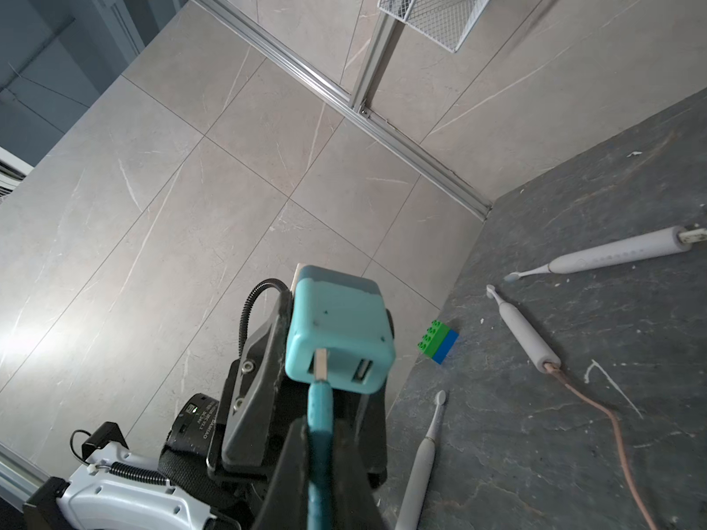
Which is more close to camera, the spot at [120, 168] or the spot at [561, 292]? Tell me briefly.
Should be the spot at [561, 292].
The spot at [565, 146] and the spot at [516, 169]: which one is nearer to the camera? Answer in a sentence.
The spot at [565, 146] is nearer the lens.
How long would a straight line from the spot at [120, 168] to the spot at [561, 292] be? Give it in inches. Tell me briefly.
Estimated: 34.1 in.
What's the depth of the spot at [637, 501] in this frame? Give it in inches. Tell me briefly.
9.5 in, roughly.
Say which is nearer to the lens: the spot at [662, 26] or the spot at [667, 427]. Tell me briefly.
The spot at [667, 427], I think.
